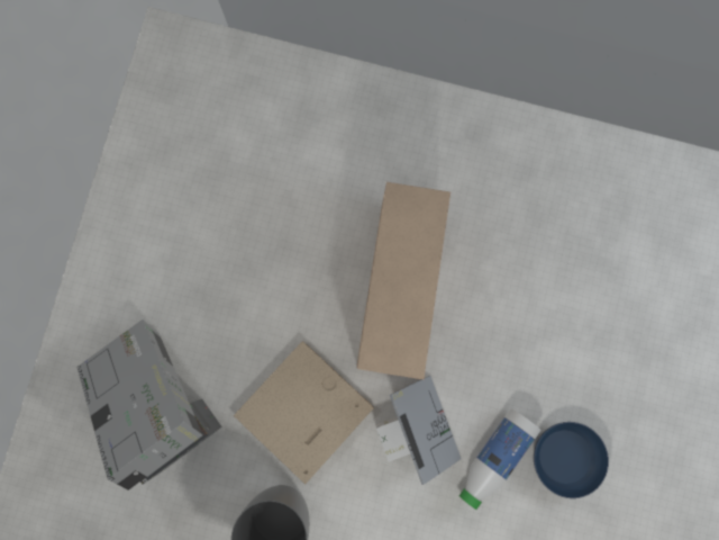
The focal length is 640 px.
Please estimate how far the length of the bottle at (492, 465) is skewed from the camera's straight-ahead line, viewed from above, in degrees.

32

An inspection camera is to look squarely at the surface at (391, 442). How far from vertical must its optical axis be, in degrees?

0

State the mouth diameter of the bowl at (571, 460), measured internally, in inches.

4

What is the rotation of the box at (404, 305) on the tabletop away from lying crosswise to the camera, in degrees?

81

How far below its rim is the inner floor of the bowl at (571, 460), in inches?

1

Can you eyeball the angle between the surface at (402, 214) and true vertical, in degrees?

90

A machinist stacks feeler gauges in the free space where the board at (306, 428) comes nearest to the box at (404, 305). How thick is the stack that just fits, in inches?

1

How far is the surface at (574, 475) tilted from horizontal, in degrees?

2

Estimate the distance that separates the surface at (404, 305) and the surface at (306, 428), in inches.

9

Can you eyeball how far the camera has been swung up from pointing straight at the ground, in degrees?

7

